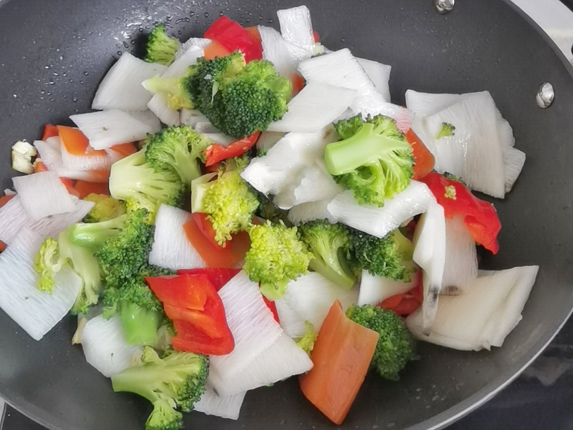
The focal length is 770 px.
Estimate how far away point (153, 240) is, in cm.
32.0
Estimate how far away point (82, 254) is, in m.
0.324
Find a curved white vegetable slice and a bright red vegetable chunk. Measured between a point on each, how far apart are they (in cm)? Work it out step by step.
Curved white vegetable slice: pixel (430, 259), depth ≈ 30.8 cm
Bright red vegetable chunk: pixel (466, 208), depth ≈ 32.0 cm
Gap across the image ≈ 2.7 cm
Depth gap = 32.0 − 30.8 = 1.2 cm
Straight-line distance = √(gap across the image² + depth gap²) = √(2.7² + 1.2²) = 3.0 cm
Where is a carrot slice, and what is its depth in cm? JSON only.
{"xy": [338, 363], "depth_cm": 30.3}
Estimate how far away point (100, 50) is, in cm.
37.6
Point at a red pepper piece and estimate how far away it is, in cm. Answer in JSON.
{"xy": [229, 149], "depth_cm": 32.5}
